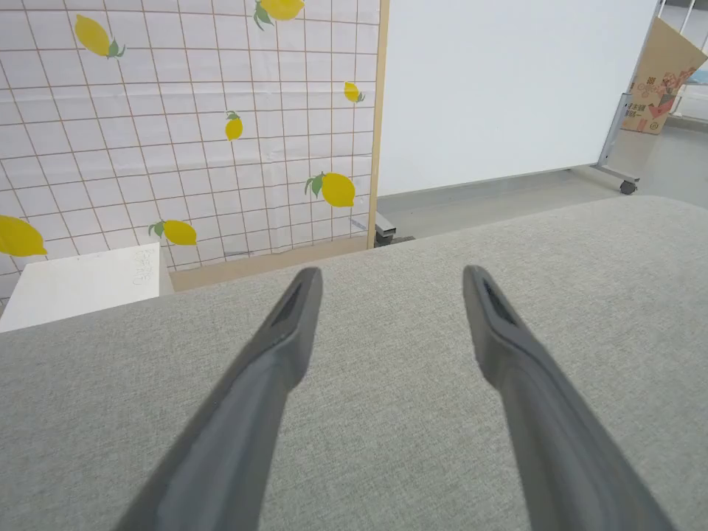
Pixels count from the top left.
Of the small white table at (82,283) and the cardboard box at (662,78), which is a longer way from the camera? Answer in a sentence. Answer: The cardboard box, it's more distant.
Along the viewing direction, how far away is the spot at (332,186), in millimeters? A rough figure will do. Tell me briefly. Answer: Estimated at 794 millimeters.
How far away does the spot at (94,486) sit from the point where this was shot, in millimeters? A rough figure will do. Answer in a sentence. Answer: It's about 162 millimeters away.
